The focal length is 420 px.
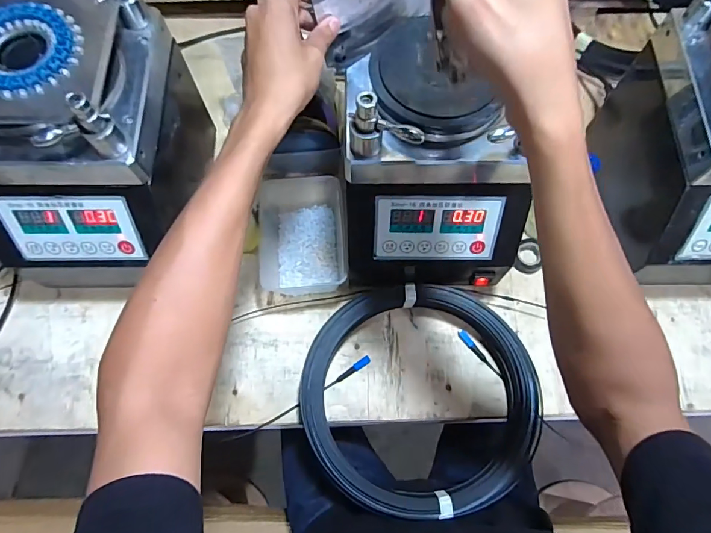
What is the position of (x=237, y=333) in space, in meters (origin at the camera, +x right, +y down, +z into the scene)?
(-0.173, 0.103, 0.621)

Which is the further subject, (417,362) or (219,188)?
(417,362)

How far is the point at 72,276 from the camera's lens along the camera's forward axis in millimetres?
663

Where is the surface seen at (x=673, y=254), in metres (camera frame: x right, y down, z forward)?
(0.415, -0.013, 0.537)

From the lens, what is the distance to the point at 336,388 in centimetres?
59.1

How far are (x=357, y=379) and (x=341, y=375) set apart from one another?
0.073 ft

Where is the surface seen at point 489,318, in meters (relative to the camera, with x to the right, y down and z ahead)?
(0.188, 0.075, 0.575)

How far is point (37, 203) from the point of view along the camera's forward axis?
0.508 metres

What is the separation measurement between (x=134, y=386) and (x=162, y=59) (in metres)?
0.426

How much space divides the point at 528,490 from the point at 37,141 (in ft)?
2.476

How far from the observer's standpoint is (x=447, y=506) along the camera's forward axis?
1.601ft

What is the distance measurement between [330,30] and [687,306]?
641 millimetres

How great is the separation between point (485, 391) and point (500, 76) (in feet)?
1.512

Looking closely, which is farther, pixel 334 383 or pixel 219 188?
pixel 334 383

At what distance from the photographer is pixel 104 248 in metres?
0.536

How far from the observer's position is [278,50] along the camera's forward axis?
39.2 centimetres

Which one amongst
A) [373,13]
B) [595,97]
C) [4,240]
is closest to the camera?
[373,13]

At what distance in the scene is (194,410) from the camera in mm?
299

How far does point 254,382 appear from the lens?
1.957ft

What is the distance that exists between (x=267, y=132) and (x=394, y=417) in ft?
1.329

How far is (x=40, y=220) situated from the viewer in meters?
0.518

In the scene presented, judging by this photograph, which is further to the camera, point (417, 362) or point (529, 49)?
point (417, 362)

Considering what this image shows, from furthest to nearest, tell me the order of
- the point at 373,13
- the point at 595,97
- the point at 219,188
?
the point at 595,97 → the point at 373,13 → the point at 219,188
